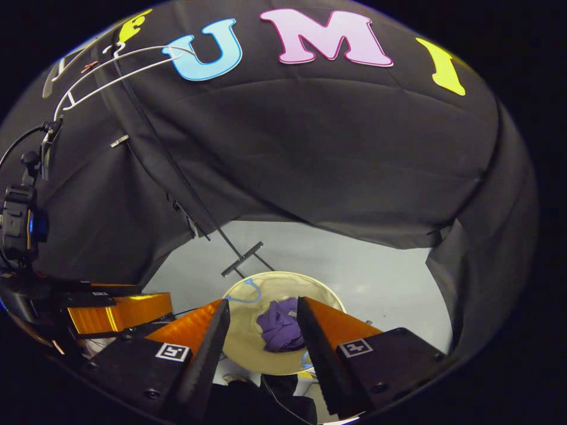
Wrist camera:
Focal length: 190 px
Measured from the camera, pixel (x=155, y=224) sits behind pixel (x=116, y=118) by 45.6 centimeters.
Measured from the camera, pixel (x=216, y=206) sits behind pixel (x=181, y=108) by 45.3 centimeters.
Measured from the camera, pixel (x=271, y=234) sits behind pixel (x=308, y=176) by 25.4 centimeters.
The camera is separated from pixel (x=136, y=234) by 89.0 centimeters.
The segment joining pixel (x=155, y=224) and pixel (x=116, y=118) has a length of 79.1 centimeters.
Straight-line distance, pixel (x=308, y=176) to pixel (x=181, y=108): 62.5 centimeters.
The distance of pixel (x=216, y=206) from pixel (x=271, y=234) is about 36.5 centimeters.
